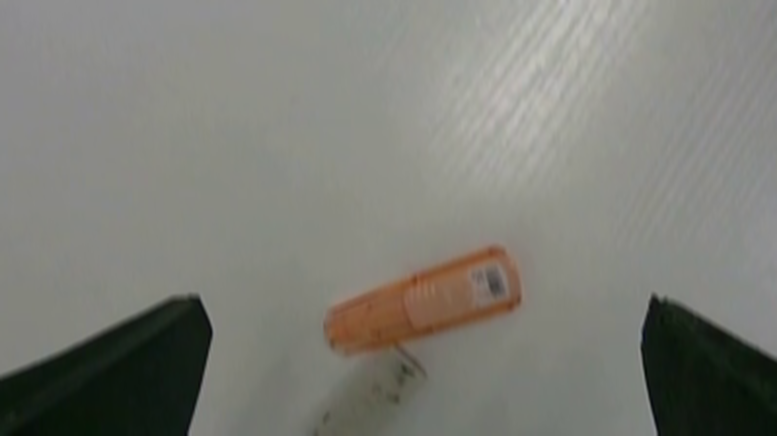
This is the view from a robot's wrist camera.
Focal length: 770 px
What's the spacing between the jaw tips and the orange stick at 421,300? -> 6.7 inches
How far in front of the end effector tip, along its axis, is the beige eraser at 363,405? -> 2.6 inches
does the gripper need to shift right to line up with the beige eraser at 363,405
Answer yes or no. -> no
